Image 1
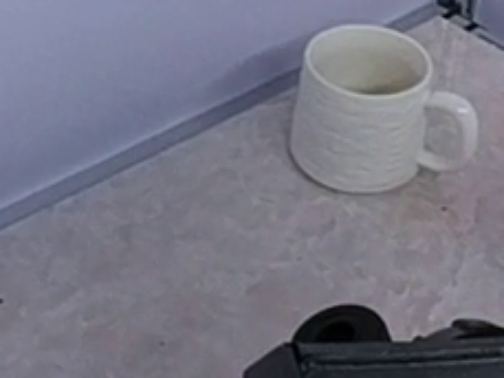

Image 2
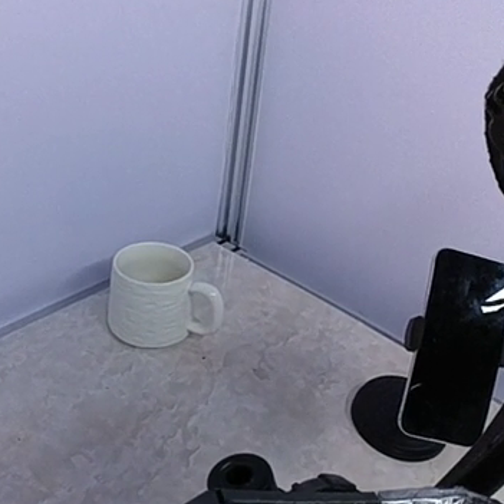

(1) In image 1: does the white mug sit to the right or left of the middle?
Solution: right
